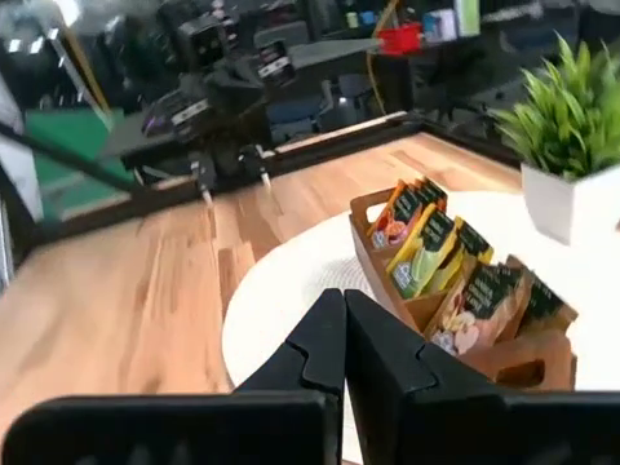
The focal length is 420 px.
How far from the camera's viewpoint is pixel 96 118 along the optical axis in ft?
11.038

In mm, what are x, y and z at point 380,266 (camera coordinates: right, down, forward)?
(59, 29, 349)

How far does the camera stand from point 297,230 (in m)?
0.543

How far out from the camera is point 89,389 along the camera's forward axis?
0.360 meters

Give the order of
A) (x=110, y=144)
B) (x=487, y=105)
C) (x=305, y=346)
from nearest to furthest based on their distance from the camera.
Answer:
(x=305, y=346)
(x=110, y=144)
(x=487, y=105)

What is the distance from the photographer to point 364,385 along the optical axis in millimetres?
80

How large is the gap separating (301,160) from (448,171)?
0.902 feet

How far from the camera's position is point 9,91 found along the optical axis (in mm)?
3199

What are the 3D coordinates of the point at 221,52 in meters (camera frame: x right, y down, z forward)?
(-0.109, -0.222, 0.512)

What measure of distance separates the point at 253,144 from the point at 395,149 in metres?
0.254

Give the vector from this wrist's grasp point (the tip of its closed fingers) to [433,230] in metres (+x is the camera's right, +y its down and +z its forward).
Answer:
(0.087, -0.020, 0.220)

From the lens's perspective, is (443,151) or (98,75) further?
(98,75)

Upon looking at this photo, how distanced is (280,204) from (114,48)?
3355 millimetres

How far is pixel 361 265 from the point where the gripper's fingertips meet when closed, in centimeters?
32.4

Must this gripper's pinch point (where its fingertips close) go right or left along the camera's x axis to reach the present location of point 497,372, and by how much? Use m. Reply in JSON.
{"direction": "right", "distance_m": 0.092}

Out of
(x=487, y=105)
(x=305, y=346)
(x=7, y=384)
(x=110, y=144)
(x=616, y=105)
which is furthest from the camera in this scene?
(x=487, y=105)

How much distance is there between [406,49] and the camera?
99.19 inches

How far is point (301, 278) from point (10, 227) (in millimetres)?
549

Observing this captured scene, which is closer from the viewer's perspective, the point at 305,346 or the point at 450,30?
the point at 305,346

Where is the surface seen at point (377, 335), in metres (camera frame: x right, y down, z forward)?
(0.013, 0.019, 0.077)

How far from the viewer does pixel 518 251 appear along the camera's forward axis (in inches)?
15.62

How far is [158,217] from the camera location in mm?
701

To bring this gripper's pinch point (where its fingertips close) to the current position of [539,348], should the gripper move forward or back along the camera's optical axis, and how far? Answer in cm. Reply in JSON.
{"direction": "forward", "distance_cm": 11.0}

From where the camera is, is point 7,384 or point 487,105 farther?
point 487,105

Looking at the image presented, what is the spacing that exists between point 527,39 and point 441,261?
3955 mm

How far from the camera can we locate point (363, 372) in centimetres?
8.0

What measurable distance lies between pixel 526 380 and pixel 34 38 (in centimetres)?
396.1
